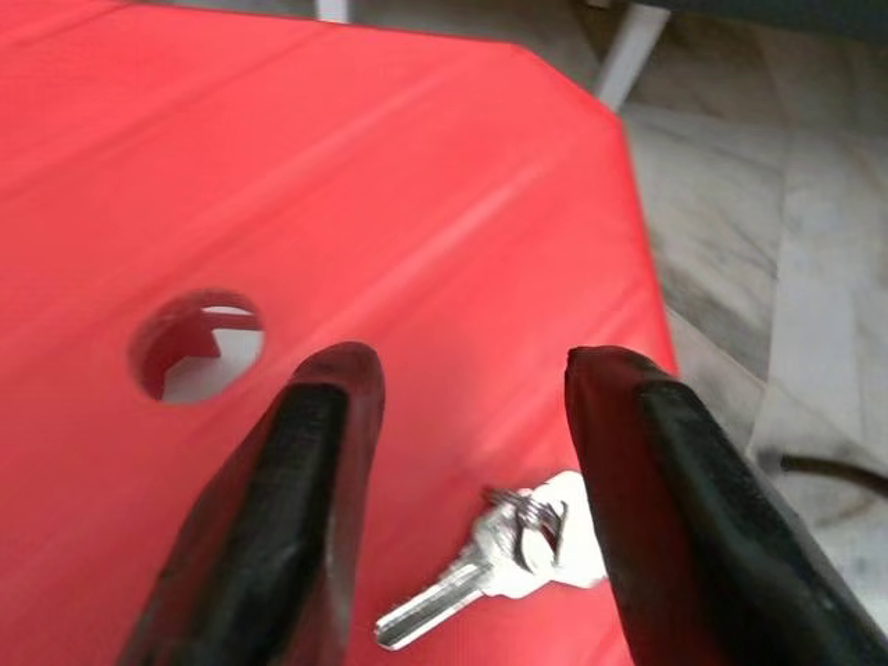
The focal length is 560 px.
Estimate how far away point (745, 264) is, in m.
0.75
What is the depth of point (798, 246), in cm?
78.2
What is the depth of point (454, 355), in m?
0.14
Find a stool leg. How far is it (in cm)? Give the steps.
Location: (608, 90)
Edges: (613, 46), (644, 61)
Size in the image = √((644 − 613)² + (61 − 46)²) = 34 px
True size ≈ 4.6 cm
Distance from the camera = focal length × true size / size in the image = 560 × 4.6 / 34 = 75.8 cm
